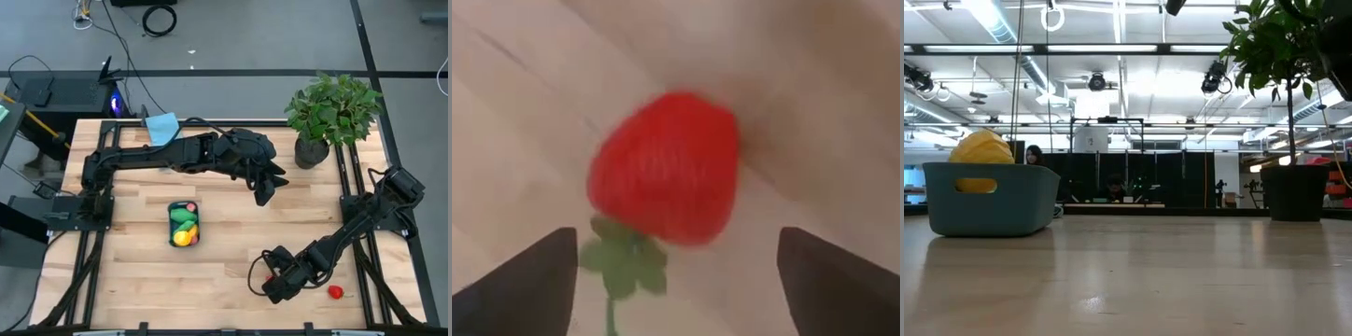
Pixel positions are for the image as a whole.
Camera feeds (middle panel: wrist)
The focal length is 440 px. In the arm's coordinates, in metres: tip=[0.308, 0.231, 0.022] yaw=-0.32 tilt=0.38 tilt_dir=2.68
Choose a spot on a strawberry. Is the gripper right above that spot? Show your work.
Strawberry: pixel (664, 169)
Going straight down, the gripper lands at: (689, 235)
Offset right in the picture ≈ -0.007 m
Offset up in the picture ≈ 0.017 m
Picture right, in the arm's axes = (cos(yaw), sin(yaw)) = (cos(-0.32), sin(-0.32)) = (0.949, -0.315)
Picture up, in the arm's axes = (-sin(yaw), cos(yaw)) = (0.315, 0.949)
Move = offset right × picture right + offset up × picture up = -0.007 × (0.949, -0.315) + 0.017 × (0.315, 0.949) = (-0.001, 0.018) m
Target = tip + move = (0.308, 0.231) + (-0.001, 0.018) = (0.307, 0.249) m
Distance to move = √((-0.001)² + 0.018²) = 0.018 m
Lined up (within 0.02 m)? 0.018 < 0.02, so yes
